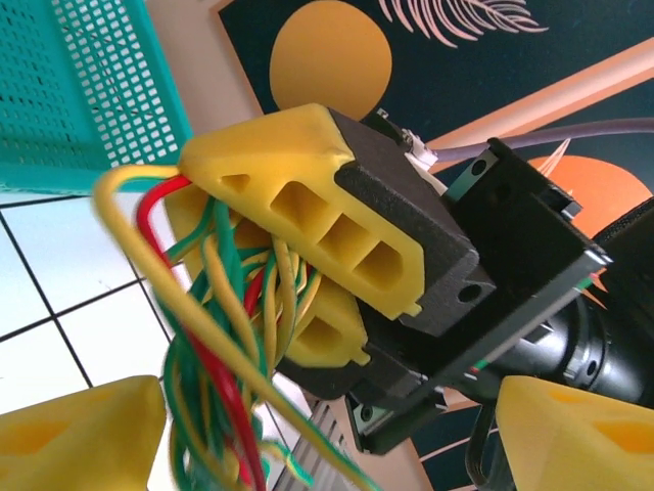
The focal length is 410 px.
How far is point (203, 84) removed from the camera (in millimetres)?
626

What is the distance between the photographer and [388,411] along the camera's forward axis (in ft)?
0.416

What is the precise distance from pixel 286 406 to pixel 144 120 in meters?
0.428

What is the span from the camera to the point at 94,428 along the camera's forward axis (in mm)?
69

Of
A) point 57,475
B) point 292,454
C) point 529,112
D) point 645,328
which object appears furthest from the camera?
point 292,454

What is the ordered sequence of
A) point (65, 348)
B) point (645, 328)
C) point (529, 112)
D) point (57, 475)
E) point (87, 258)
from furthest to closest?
point (529, 112)
point (87, 258)
point (65, 348)
point (645, 328)
point (57, 475)

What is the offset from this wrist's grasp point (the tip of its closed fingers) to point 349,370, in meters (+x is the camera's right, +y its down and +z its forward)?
(0.005, -0.002, 0.013)

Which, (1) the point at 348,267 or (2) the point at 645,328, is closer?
(1) the point at 348,267

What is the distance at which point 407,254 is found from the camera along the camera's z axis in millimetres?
90

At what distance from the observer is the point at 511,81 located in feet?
1.671

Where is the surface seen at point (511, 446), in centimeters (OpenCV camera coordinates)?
(4.1, 4.4, 8.9)

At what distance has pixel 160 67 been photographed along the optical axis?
0.420 metres

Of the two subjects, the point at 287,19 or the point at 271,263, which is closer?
the point at 271,263

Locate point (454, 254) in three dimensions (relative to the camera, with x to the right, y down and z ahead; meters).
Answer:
(0.028, 0.001, 0.089)

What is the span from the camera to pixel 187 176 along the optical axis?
3.48 inches

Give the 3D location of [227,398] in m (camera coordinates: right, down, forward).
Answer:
(-0.017, 0.027, 0.071)

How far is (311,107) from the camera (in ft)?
0.342

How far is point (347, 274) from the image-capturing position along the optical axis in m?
0.093

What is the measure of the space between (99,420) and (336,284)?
58mm

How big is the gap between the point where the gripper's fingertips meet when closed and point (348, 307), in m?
0.022

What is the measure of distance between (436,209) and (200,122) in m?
0.622

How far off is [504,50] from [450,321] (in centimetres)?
52.0

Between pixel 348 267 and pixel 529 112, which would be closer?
pixel 348 267

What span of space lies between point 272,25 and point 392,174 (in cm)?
58.0

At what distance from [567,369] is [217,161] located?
123mm

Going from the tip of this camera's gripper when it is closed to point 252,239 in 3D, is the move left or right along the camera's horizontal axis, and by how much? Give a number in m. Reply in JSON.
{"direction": "left", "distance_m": 0.019}

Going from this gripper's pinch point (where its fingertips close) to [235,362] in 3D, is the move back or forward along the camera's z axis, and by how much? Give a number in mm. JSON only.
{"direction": "back", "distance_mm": 25}
